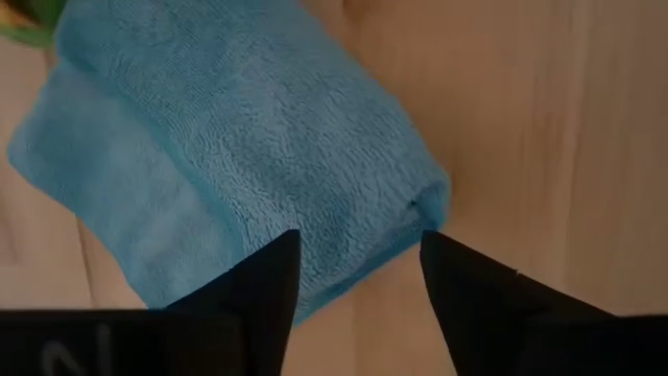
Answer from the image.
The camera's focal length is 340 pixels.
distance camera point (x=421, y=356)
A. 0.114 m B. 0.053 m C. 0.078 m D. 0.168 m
D.
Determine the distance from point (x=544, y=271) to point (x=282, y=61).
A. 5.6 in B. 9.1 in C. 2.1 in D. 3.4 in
A.
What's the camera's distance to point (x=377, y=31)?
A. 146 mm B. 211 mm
A.
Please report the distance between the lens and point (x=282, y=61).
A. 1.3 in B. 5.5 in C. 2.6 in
B.
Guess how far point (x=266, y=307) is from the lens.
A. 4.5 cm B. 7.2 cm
B.
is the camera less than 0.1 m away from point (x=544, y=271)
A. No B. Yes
A.
